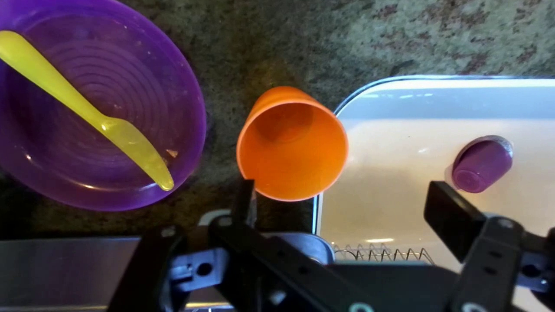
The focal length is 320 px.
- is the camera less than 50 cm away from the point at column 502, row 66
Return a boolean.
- true
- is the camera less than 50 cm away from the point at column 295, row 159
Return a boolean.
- true
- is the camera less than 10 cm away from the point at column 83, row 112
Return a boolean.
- false
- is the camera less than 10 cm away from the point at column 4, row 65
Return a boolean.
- false
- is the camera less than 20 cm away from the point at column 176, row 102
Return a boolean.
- false
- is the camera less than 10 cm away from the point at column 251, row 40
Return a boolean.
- false
